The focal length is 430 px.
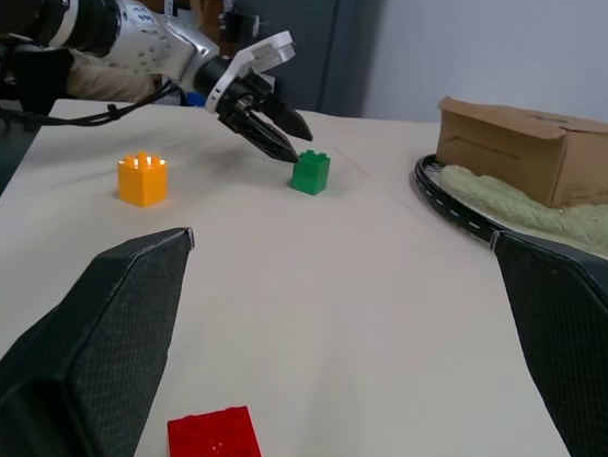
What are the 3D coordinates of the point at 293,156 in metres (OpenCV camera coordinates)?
(-0.011, -0.077, 0.458)

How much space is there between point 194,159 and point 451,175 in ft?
0.947

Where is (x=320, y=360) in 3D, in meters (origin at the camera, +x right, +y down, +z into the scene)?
(0.009, 0.073, 0.243)

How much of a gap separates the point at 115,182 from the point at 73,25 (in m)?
0.138

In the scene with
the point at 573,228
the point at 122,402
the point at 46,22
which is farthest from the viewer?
the point at 573,228

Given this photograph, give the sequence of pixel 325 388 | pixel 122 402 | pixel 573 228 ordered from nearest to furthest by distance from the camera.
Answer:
pixel 122 402, pixel 325 388, pixel 573 228

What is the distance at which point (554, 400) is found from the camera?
7.4cm

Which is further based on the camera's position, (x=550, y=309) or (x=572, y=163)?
(x=572, y=163)

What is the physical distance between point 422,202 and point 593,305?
0.432 meters

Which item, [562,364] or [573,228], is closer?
[562,364]

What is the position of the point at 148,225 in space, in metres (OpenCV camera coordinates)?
(-0.126, -0.003, 0.355)

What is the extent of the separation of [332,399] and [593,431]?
0.165 metres

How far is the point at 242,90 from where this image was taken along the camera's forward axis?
43.5 cm

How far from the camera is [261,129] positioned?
44.8cm

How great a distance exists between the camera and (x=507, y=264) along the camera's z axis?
9.2 centimetres

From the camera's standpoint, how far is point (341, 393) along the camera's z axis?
8.74 inches

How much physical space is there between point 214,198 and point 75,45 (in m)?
0.173

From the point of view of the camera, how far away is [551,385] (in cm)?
7.5

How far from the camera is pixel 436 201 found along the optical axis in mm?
458

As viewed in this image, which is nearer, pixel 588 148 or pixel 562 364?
pixel 562 364

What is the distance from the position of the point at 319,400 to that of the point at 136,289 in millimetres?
168

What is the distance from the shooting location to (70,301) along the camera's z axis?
0.064 metres

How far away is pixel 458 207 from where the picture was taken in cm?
44.0
